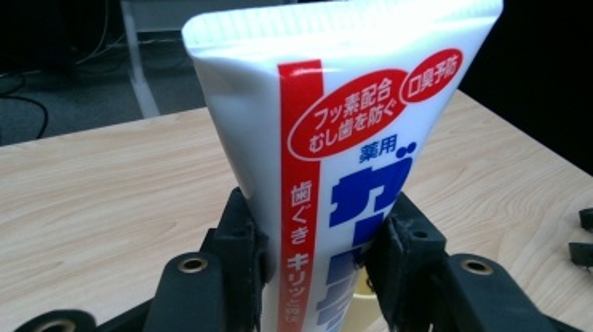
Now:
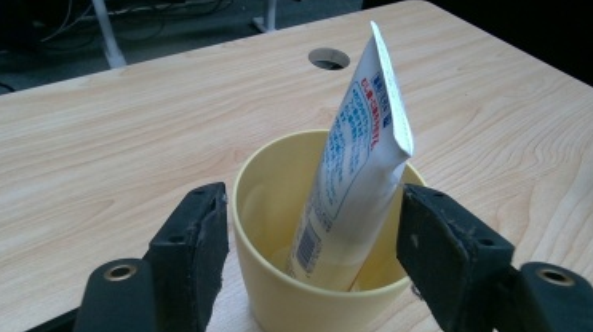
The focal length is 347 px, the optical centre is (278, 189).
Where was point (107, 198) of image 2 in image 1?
[171, 221]
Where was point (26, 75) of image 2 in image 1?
[57, 94]
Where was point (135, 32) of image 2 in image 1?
[159, 62]
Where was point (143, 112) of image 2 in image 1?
[195, 152]
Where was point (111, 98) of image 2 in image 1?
[170, 138]
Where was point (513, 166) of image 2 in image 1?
[489, 217]
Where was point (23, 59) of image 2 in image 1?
[55, 80]
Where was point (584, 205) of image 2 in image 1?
[541, 252]
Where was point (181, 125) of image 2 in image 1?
[226, 165]
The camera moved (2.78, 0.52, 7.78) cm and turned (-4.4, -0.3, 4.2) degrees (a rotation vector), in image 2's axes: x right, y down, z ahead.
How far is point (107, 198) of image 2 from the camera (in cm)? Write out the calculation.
In image 1: (171, 221)
Lens distortion: small
Without the rotation = (171, 221) rotated by (4.4, 0.3, -4.2) degrees = (175, 202)
Shift in x = 175 - 107 = 68 px
Pixels from centre = 175 - 278 = -103 px
Depth = (focal length * move right - pixels from centre * move ahead) / shift = (347 * 2.78 - (-103) * 7.78) / 68 = (964.66 - (-801.34)) / 68 = 1766 / 68 = 26.0 cm
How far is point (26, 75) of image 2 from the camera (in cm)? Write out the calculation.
In image 1: (57, 94)
Lens distortion: small
Without the rotation = (57, 94) rotated by (4.4, 0.3, -4.2) degrees = (47, 82)
Shift in x = 47 - 26 = 21 px
Pixels from centre = 47 - 278 = -231 px
Depth = (focal length * move right - pixels from centre * move ahead) / shift = (347 * 2.78 - (-231) * 7.78) / 21 = (964.66 - (-1797.18)) / 21 = 2761.84 / 21 = 131.5 cm
